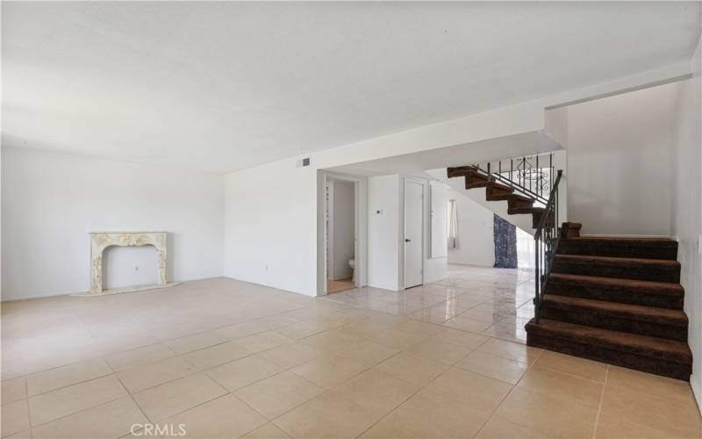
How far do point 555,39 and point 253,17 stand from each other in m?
2.08

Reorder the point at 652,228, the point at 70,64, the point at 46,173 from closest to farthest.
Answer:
the point at 70,64 < the point at 652,228 < the point at 46,173

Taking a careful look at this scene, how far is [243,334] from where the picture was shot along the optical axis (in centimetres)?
378

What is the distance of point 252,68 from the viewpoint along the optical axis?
2619 millimetres

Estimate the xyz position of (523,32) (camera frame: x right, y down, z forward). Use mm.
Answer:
(1173, -1275, 2137)

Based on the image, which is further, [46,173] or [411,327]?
[46,173]

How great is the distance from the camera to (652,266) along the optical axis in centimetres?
342

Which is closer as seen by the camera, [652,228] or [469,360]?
[469,360]

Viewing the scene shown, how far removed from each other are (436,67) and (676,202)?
319cm

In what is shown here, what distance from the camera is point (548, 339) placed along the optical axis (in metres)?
3.26

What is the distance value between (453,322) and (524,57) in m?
3.14

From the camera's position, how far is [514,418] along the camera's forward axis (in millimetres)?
2100

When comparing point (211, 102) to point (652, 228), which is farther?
point (652, 228)

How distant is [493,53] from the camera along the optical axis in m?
2.40

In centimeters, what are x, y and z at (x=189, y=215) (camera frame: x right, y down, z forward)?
(-386, -9, 749)

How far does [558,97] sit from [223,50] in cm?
313

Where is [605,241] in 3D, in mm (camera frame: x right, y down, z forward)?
(3265, 276, 4035)

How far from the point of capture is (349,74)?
2.73 m

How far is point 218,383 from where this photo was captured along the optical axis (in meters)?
2.59

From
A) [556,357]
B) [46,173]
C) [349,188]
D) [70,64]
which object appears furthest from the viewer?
[349,188]

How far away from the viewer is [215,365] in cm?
292

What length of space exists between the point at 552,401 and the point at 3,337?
5649 millimetres

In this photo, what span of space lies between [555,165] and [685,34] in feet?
10.2
